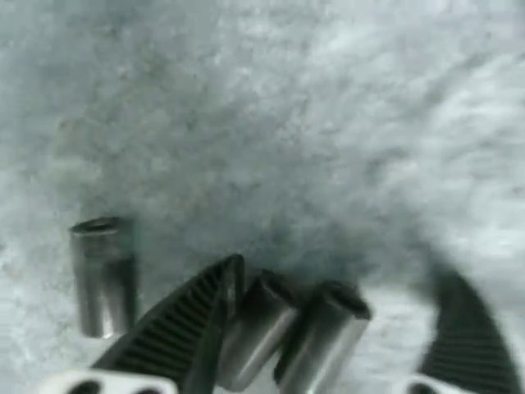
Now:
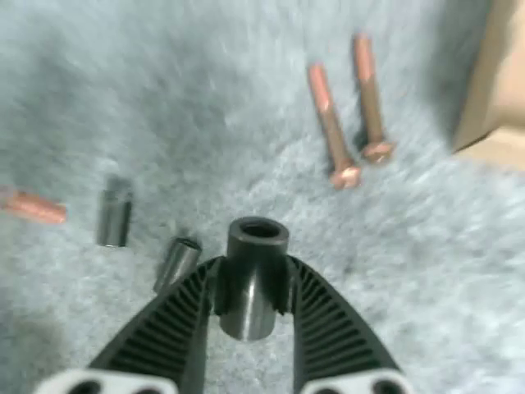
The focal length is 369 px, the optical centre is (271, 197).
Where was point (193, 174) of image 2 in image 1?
[249, 168]
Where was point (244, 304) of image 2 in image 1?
moved
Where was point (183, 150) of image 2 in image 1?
[219, 119]
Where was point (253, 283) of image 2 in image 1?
moved
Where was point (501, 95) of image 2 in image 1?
out of view
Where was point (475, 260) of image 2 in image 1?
out of view
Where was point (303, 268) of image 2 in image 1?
on the gripper
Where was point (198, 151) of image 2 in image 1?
[252, 117]
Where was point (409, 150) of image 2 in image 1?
out of view
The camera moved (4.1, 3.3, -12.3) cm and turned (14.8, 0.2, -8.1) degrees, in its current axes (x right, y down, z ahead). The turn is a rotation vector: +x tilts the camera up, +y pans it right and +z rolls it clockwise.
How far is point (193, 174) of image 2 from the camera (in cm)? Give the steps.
Match in image 1: (249, 168)
Lens distortion: small
Corrected for the turn = (249, 168) rotated by (-14.8, -0.2, 8.1) degrees = (245, 261)
Disparity in y = 261 - 174 = 87 px
Pixels from centre = 261 - 197 = 64 px
Depth = (focal length × move down - pixels from centre × move ahead) / disparity = (369 × 3.3 - 64 × (-12.3)) / 87 = (1217.7 - (-787.2)) / 87 = 2004.9 / 87 = 23.0 cm
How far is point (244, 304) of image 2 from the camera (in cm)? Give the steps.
Match in image 1: it moved, so can't triangulate
Depth ≈ 11.8 cm
